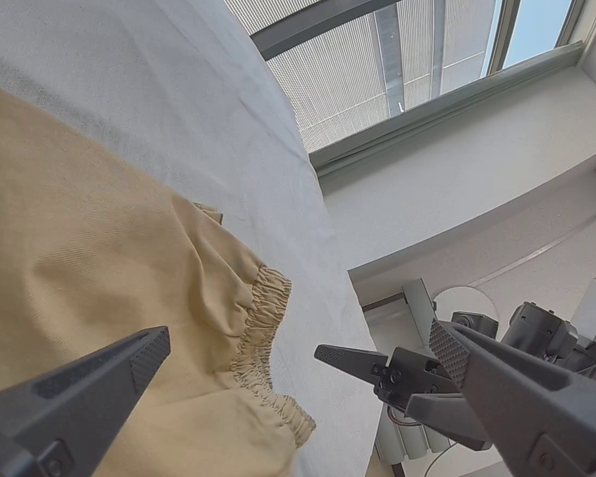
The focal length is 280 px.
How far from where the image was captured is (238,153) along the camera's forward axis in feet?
1.388

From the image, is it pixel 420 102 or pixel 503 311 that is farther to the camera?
pixel 503 311

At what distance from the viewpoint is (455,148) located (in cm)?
179.4

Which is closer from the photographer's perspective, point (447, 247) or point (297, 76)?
point (297, 76)

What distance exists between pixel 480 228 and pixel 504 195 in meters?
0.515

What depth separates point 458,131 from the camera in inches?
70.39

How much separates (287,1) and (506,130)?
5.822 feet

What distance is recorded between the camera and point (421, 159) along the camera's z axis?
6.144ft

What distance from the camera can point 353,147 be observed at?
6.226 feet

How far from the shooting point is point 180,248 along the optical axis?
163mm

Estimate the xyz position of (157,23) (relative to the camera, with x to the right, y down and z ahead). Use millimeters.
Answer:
(-193, -282, 280)

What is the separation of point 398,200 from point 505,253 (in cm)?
127.3

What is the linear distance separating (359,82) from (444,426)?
1.777 m

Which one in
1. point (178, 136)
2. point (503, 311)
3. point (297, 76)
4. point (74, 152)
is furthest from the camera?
point (503, 311)

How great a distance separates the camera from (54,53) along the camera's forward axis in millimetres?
130

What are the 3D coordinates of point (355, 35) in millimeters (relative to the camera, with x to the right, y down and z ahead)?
(311, -1044, 1197)

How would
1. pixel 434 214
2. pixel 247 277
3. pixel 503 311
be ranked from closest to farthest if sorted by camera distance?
pixel 247 277 < pixel 434 214 < pixel 503 311

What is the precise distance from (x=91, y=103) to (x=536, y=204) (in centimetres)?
304.1

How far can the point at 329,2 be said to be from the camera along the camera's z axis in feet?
3.374

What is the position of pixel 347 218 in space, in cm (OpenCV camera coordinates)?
(35.8, -14.0, 201.5)

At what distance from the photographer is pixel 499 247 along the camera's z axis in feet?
7.296

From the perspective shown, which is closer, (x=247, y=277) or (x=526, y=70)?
(x=247, y=277)

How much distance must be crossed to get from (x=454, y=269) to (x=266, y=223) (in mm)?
2413
